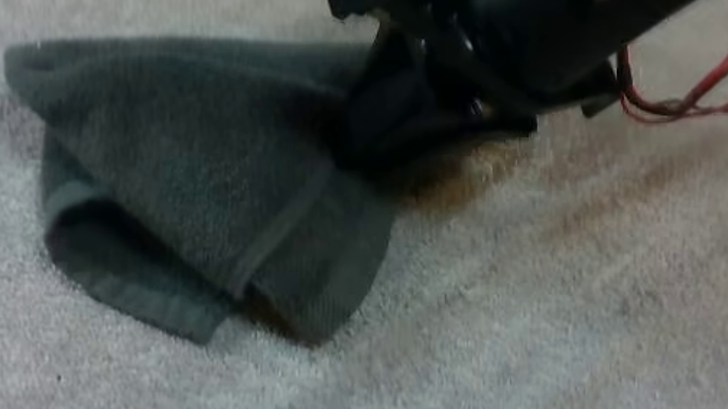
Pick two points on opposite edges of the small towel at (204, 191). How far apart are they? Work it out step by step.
Actual span: about 13.2 cm
Opposite edges: (42, 191), (379, 191)
Span in pixels = 379 - 42 = 337 px
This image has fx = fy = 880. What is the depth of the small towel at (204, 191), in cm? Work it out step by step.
Depth = focal length * actual span / span in pixels = 880 * 13.2 / 337 = 34.5 cm
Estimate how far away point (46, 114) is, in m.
0.341
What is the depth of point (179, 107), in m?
0.344
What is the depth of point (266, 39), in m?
0.421
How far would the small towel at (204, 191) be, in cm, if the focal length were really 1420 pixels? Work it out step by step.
Depth = focal length * actual span / span in pixels = 1420 * 13.2 / 337 = 55.6 cm
